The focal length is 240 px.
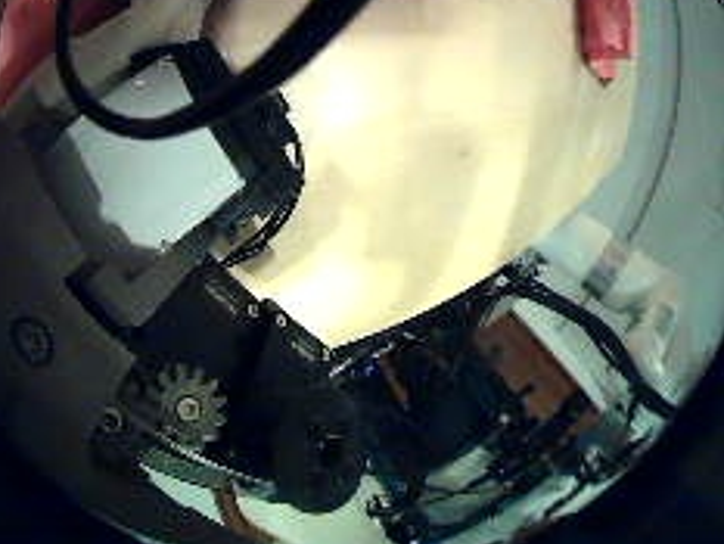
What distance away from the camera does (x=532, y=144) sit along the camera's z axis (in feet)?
0.427

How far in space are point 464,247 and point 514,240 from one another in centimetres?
8.7

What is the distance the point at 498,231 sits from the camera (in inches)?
7.36

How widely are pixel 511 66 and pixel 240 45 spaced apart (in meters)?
0.131

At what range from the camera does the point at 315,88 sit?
0.192ft

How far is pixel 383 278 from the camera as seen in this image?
0.158m

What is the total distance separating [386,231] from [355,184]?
1.46 inches

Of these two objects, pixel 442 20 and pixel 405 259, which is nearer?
pixel 442 20

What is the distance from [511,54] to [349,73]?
9.4 cm

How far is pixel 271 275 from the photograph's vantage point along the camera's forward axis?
118mm

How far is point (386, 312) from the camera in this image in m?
0.198

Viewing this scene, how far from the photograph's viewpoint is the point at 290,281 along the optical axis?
4.99 inches

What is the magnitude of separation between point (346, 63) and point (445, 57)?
0.045 metres

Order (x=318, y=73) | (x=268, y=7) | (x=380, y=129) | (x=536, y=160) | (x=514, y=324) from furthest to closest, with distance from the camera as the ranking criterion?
1. (x=514, y=324)
2. (x=536, y=160)
3. (x=380, y=129)
4. (x=318, y=73)
5. (x=268, y=7)

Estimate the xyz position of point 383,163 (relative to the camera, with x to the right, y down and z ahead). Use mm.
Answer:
(10, -44, 92)

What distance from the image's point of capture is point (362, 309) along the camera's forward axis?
6.99 inches

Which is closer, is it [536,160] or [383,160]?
[383,160]

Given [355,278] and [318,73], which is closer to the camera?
[318,73]

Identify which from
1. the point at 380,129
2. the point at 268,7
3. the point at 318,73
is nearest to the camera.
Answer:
the point at 268,7

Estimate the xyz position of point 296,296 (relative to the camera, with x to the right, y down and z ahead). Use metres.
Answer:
(-0.036, 0.016, 0.139)

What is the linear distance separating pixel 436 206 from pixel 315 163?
0.250 feet

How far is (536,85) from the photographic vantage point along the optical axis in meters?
0.094

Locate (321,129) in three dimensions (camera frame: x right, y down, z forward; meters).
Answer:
(-0.014, -0.049, 0.071)
